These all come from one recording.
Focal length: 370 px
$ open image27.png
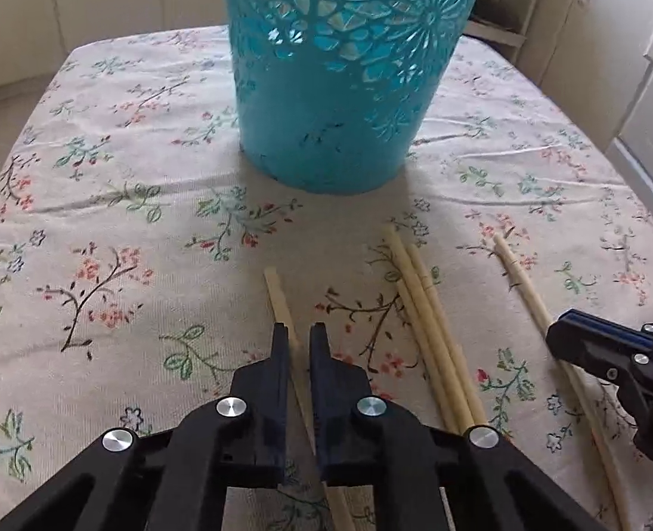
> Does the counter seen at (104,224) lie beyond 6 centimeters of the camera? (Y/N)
Y.
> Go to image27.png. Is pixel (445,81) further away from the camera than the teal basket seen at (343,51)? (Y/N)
Y.
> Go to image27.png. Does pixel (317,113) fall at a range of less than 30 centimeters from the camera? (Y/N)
Y.
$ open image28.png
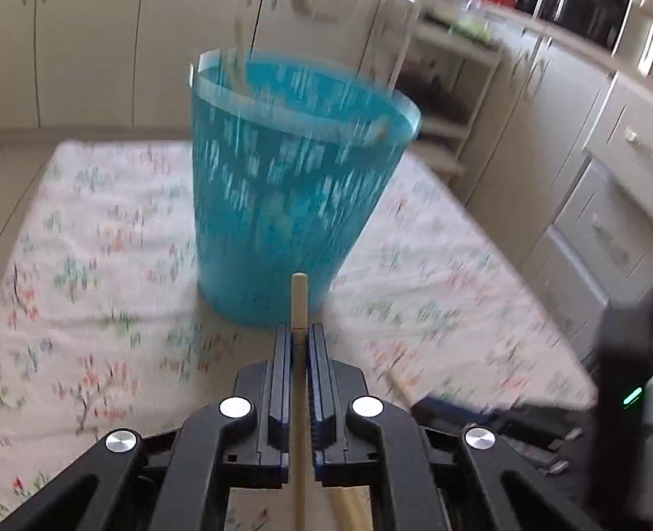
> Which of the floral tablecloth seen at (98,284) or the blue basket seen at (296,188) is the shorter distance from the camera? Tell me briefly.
The blue basket is nearer the lens.
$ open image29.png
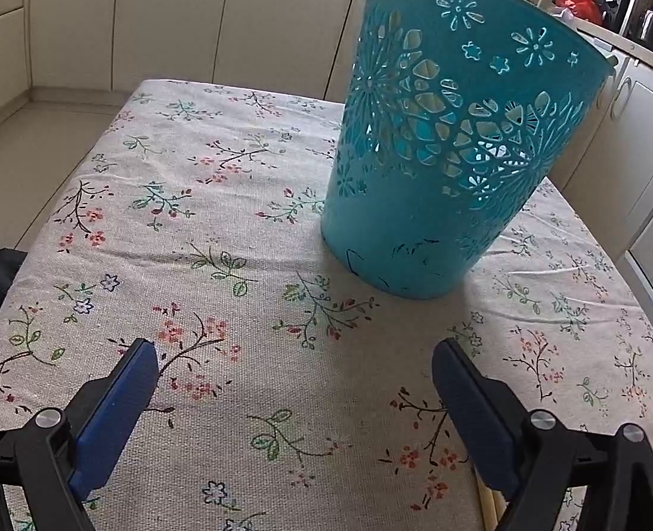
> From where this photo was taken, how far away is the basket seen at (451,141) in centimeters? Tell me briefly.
That's 13.5 centimeters.
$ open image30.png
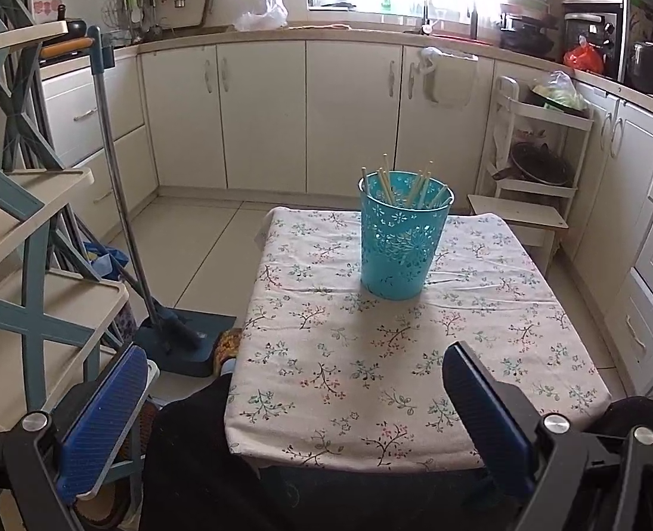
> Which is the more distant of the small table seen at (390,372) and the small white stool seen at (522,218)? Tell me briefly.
Looks like the small white stool.
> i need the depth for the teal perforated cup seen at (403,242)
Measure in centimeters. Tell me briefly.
48.3 centimeters from the camera.
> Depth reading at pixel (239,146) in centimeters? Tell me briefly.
That's 151.5 centimeters.
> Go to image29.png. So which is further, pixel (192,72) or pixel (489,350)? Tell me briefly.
Pixel (192,72) is farther.
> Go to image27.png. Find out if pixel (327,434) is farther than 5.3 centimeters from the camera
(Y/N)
Y.
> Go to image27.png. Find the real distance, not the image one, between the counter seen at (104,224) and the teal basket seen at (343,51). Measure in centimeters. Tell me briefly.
roughly 13.4 centimeters
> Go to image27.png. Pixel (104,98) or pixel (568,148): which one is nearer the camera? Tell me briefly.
Should be pixel (104,98).
